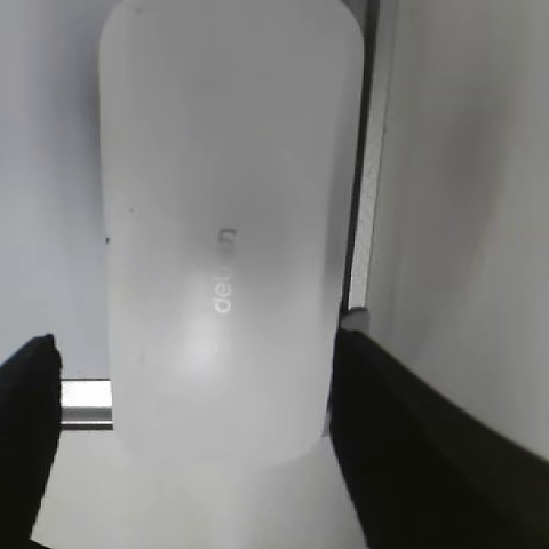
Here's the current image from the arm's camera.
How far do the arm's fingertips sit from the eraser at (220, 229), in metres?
0.044
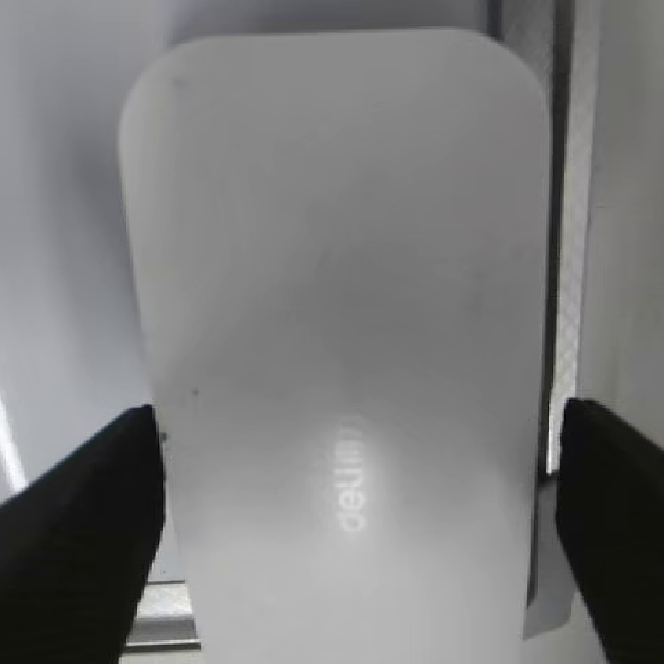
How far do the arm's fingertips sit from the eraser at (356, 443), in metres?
0.008
